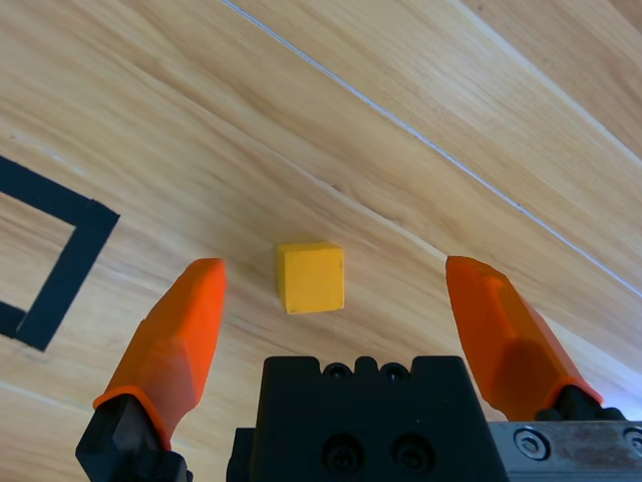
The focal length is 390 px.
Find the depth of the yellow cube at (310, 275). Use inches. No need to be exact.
~10 inches.

